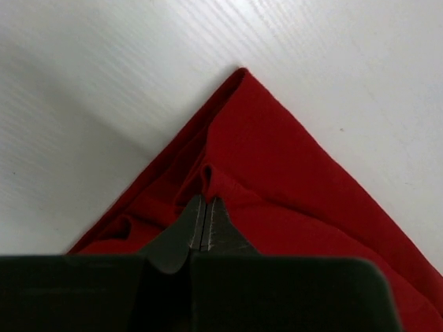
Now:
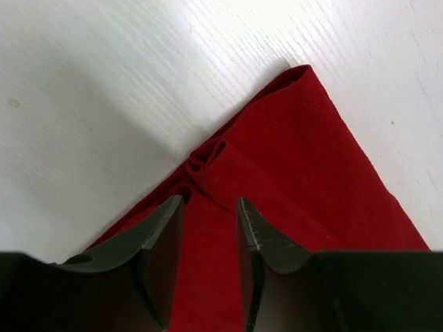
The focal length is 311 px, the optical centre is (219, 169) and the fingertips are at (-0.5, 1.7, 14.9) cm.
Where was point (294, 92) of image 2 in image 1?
[246, 99]
